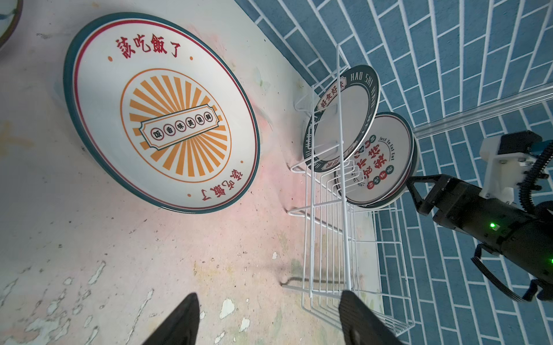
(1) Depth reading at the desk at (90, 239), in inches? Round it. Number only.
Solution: 6
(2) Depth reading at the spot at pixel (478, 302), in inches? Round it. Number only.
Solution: 21
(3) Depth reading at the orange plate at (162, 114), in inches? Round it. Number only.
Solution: 9
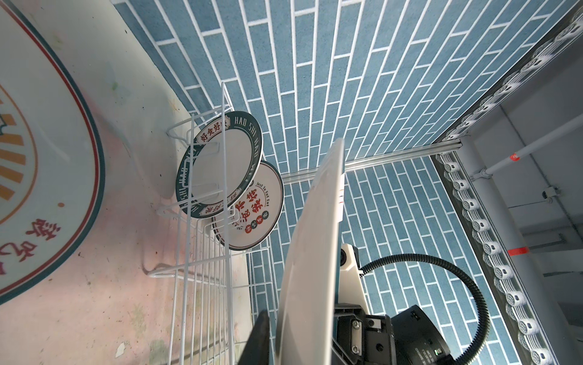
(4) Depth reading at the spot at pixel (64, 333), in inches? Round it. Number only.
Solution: 6
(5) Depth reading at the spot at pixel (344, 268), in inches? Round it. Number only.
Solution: 10
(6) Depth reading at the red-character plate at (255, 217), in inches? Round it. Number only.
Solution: 18
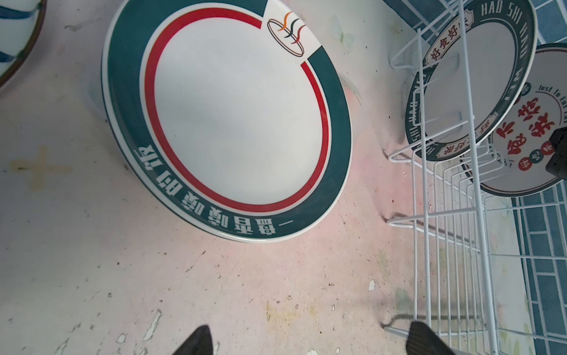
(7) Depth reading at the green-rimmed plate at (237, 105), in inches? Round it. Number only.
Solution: 9
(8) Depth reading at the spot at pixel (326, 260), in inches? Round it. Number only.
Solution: 10
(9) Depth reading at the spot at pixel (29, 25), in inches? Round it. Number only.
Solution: 6
